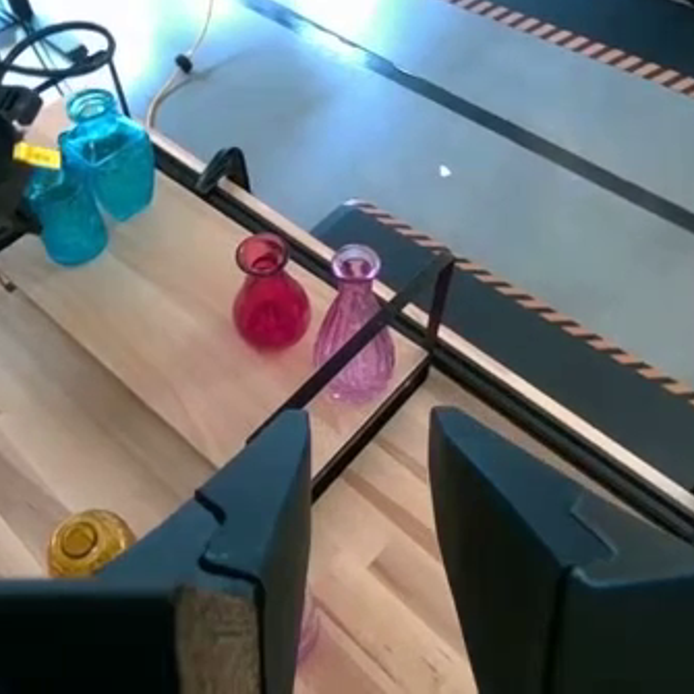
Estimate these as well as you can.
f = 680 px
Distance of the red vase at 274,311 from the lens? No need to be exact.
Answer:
It's about 57 cm away.
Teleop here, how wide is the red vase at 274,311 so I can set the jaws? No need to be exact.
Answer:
Roughly 6 cm.
